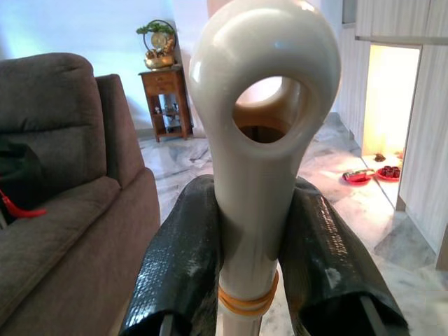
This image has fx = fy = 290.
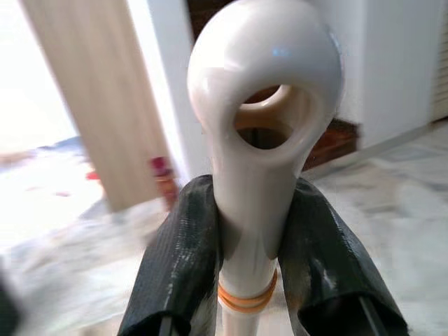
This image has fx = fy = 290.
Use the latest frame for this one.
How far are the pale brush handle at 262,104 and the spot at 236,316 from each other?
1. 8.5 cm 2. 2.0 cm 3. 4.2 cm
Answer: 1. 8.5 cm
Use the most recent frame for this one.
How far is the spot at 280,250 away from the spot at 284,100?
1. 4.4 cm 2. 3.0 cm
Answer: 1. 4.4 cm
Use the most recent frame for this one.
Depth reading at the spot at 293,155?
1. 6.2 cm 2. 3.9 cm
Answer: 1. 6.2 cm
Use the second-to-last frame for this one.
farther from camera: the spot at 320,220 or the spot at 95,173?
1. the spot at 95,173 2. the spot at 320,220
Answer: 1. the spot at 95,173
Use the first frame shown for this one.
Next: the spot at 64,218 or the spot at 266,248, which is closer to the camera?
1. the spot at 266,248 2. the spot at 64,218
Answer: 1. the spot at 266,248
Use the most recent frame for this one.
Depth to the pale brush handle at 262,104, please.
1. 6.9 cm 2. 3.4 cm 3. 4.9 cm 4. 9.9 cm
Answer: 1. 6.9 cm
